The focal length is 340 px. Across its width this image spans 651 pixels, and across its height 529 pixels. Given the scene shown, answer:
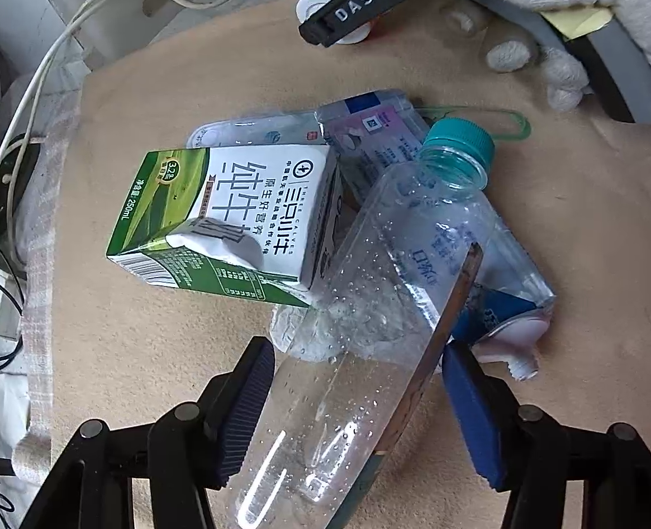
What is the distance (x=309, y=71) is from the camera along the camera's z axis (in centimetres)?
21.7

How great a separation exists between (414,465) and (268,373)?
8.2 cm

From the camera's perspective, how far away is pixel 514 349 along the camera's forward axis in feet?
0.396

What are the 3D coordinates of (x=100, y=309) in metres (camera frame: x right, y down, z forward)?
(-0.144, 0.029, 0.184)

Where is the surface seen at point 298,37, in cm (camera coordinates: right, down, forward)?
(-2.6, -18.2, 23.4)

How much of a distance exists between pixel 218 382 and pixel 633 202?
0.760ft

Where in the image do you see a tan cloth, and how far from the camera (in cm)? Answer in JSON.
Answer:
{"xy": [633, 252], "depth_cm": 13.3}

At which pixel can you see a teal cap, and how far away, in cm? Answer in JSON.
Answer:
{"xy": [460, 147], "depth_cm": 13.8}

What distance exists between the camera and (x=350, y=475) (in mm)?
136

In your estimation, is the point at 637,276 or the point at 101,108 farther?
the point at 101,108

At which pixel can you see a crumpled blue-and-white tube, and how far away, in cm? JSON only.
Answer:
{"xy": [511, 324], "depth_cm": 11.9}

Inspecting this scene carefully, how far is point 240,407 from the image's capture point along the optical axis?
0.085 metres

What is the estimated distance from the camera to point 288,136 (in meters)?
0.199

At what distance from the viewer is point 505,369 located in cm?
13.7

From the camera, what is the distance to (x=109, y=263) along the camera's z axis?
19.2 cm

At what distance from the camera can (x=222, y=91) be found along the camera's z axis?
0.224 metres

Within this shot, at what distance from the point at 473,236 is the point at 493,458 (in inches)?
4.33

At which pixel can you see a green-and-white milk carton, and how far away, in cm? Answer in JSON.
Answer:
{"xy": [231, 224], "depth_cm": 14.0}

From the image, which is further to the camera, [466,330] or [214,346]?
[214,346]

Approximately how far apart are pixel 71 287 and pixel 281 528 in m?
0.201
